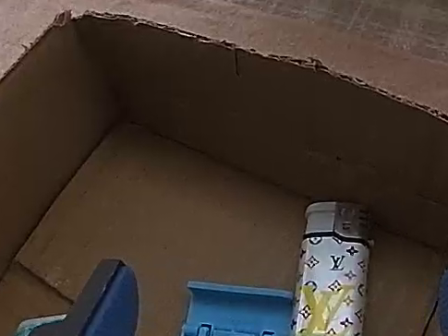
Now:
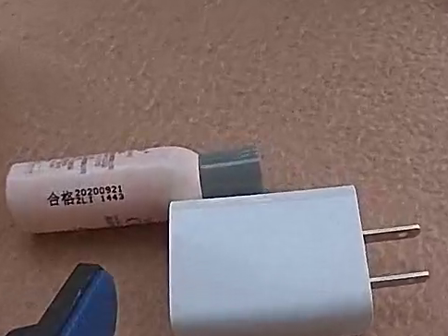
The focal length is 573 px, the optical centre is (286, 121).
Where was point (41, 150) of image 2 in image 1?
out of view
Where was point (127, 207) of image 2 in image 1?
out of view
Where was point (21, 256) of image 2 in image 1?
out of view
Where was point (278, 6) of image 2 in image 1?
out of view
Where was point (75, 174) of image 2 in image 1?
out of view
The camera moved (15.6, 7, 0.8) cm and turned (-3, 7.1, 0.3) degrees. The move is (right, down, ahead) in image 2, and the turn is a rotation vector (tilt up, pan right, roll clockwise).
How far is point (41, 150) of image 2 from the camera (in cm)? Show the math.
Same point in image 1: out of view, so can't triangulate
Depth ≈ 17.1 cm
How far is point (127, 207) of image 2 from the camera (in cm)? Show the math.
Same point in image 1: out of view, so can't triangulate
Depth ≈ 14.5 cm
